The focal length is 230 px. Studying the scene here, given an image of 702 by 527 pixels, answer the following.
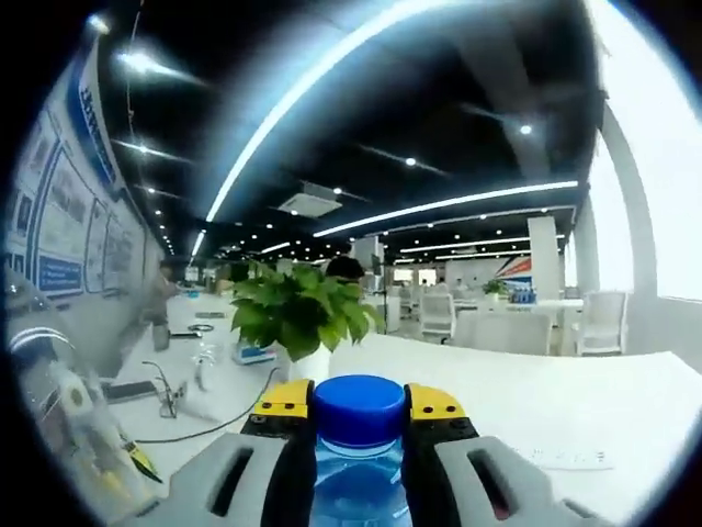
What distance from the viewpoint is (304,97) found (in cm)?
186.9

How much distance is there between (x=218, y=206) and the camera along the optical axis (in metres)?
3.928

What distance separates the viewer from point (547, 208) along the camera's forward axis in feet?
11.375

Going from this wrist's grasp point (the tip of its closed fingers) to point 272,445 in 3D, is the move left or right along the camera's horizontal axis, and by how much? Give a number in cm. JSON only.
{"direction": "left", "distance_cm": 3.9}

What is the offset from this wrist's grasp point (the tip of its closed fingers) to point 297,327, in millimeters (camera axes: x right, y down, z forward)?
(-143, 65, 341)

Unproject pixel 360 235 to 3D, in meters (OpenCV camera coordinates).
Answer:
(0.009, -0.779, 5.106)

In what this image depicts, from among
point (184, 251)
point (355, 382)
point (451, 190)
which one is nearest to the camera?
point (355, 382)

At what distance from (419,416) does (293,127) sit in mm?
2984

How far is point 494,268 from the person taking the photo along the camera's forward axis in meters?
4.490

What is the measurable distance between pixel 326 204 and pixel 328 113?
6.656ft

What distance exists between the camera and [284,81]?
1575 mm

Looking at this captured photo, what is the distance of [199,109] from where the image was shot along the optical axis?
1631 mm

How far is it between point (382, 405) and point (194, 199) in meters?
4.881

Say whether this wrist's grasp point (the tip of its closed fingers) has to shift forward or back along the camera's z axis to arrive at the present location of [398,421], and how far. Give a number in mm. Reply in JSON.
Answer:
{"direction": "back", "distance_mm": 48}

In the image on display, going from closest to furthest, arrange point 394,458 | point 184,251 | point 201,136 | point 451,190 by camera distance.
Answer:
1. point 394,458
2. point 201,136
3. point 451,190
4. point 184,251

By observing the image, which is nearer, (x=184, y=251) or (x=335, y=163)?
(x=335, y=163)

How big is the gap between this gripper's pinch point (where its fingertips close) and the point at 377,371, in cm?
60.9

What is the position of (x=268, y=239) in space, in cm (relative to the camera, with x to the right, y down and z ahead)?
(-208.1, -69.8, 494.7)

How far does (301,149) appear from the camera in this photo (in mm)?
2752

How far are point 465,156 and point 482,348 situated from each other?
9.142 ft

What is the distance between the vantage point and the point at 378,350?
92.6cm

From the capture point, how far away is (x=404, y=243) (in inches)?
209.22

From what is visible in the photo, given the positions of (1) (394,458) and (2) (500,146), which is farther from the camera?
(2) (500,146)

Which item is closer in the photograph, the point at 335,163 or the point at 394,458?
the point at 394,458

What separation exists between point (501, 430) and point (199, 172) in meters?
4.175

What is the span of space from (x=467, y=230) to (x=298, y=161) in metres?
3.836

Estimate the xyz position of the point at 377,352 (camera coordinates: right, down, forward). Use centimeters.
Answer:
(7.2, 32.9, 88.7)
